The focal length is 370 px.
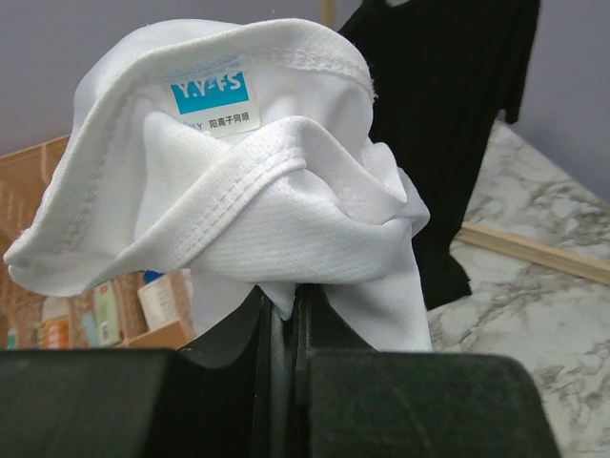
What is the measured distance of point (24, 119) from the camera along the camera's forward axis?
20.46 inches

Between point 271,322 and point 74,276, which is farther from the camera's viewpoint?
point 74,276

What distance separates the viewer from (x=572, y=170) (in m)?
0.80

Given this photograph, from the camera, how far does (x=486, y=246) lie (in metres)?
0.67

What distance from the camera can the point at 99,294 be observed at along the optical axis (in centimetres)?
61.4

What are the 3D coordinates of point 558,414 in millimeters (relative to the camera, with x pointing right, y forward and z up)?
(344, 510, -249)

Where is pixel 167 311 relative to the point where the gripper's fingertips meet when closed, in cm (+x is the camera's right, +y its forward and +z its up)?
(-22.7, 46.9, -11.0)

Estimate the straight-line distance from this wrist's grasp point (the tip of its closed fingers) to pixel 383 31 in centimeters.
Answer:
28.2

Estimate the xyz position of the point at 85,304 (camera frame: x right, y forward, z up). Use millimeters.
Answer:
(-373, 618, -118)

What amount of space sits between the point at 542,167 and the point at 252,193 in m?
0.86

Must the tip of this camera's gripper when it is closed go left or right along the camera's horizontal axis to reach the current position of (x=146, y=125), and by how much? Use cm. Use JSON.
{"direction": "left", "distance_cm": 4.1}

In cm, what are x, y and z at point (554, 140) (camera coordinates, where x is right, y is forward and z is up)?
(53.9, 81.1, 20.4)

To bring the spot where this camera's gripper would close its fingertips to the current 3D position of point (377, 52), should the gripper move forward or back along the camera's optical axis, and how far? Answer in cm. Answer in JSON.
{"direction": "forward", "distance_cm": 19.4}

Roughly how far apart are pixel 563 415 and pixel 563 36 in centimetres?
67.4

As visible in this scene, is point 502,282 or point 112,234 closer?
point 112,234

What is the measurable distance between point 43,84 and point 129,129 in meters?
0.52

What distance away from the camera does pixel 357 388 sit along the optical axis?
0.103ft

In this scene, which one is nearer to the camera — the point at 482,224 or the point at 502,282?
the point at 502,282

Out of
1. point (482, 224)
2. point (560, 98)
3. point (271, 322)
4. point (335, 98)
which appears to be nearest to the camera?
point (271, 322)

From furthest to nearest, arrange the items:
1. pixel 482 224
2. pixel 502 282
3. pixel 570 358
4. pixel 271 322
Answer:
pixel 482 224 > pixel 502 282 > pixel 570 358 > pixel 271 322

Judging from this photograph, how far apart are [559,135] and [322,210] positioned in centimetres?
90.8

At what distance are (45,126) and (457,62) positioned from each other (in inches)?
22.59

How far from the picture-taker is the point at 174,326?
0.56 m

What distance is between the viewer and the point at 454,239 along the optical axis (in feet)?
2.27

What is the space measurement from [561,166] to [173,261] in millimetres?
942

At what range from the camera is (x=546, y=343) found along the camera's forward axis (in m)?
0.57

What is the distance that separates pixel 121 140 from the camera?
4.37 inches
